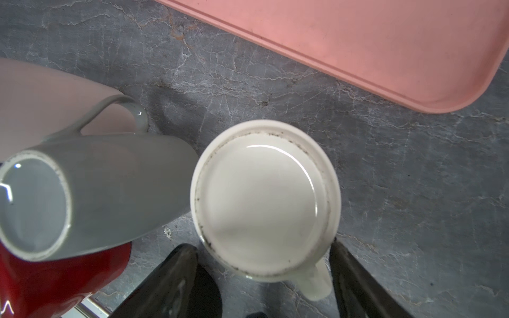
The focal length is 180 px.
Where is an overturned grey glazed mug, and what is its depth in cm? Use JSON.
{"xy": [96, 192], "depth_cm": 9.3}
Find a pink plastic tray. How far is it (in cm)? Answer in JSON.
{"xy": [385, 41], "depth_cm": 15.3}
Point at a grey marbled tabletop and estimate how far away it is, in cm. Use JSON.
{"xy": [413, 179], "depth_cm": 15.2}
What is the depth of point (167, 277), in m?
0.069
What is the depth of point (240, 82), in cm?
17.7
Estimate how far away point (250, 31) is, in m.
0.172
